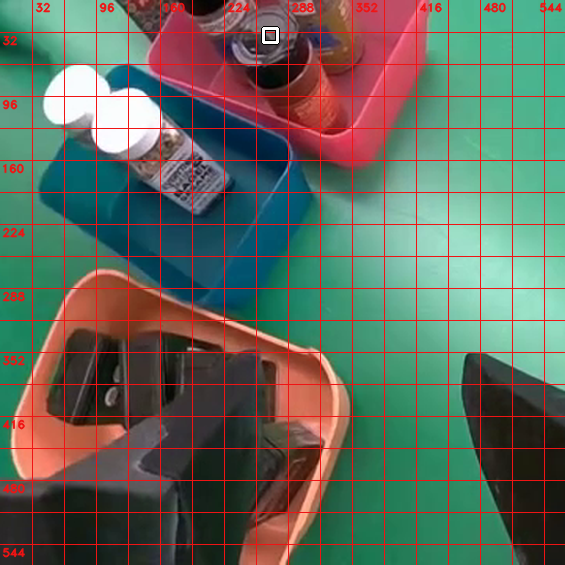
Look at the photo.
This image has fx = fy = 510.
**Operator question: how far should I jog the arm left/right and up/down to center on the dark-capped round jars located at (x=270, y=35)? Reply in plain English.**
To aim the arm at the dark-capped round jars located at (x=270, y=35), jog it 0.039 m left and 0.090 m up.

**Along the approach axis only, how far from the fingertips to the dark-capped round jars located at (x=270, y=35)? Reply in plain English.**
In the gripper's forward direction, the gap from the tips to the dark-capped round jars located at (x=270, y=35) measures 0.241 m.

